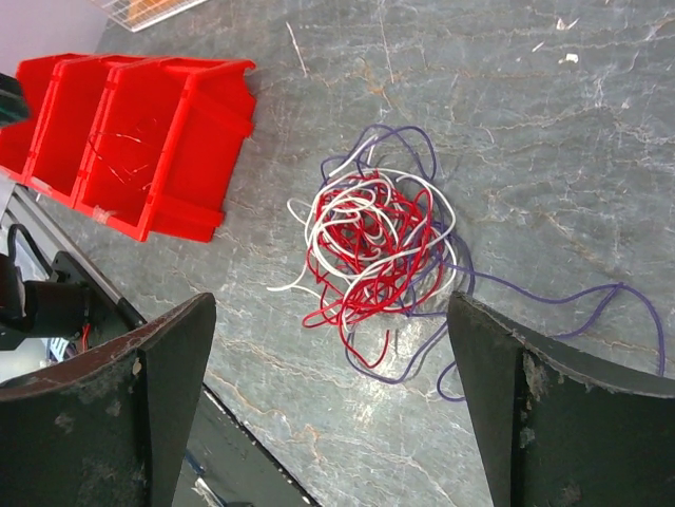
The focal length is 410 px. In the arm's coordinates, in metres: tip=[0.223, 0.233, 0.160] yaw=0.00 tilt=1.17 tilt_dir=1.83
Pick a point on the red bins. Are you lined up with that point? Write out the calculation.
Red bins: at (200, 137)
Spot straight below the gripper: (446, 321)
Gap right in the picture ≈ -0.182 m
Gap up in the picture ≈ 0.159 m
Picture right, in the arm's axes = (cos(yaw), sin(yaw)) = (cos(0.00), sin(0.00)) = (1.000, 0.000)
Picture up, in the arm's axes = (-sin(yaw), cos(yaw)) = (0.000, 1.000)
Move = gap right × picture right + gap up × picture up = -0.182 × (1.000, 0.000) + 0.159 × (0.000, 1.000) = (-0.182, 0.159) m
Goal = tip + move = (0.223, 0.233) + (-0.182, 0.159) = (0.041, 0.392) m
Distance to move = √((-0.182)² + 0.159²) = 0.242 m
Lined up (within 0.02 m)? 0.242 ≥ 0.02, so no
